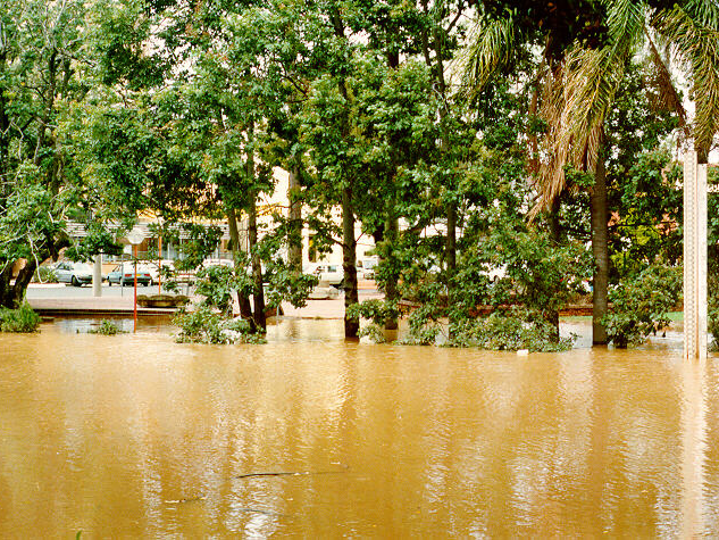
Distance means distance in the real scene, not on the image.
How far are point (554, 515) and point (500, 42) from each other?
395 inches

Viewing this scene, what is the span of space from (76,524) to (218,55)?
37.0ft

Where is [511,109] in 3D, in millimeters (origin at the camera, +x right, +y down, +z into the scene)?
(2703, -2845, 15034)

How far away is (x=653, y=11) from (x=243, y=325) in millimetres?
8679

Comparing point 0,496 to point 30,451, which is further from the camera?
point 30,451

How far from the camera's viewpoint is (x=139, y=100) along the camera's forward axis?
50.4 ft

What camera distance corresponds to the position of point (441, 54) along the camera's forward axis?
15.7 metres

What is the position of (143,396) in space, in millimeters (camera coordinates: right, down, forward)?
(-2417, 1412, 9489)

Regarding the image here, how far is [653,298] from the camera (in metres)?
13.8

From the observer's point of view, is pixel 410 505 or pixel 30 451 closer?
pixel 410 505

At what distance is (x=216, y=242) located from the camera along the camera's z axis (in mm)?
16850

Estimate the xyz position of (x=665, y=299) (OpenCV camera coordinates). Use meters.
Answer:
(4.95, 0.48, 13.72)

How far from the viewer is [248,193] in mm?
15801

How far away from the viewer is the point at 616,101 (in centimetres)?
1434

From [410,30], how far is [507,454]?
10.0 m

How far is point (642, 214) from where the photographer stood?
1470 centimetres

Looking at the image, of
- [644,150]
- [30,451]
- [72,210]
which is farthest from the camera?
[72,210]

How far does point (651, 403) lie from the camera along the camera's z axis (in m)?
9.09

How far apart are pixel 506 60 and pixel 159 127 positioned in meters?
6.36

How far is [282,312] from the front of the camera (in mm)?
24614

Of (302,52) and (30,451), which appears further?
(302,52)

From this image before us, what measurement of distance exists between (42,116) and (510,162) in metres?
10.3

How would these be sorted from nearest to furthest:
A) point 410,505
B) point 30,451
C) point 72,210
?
point 410,505 < point 30,451 < point 72,210
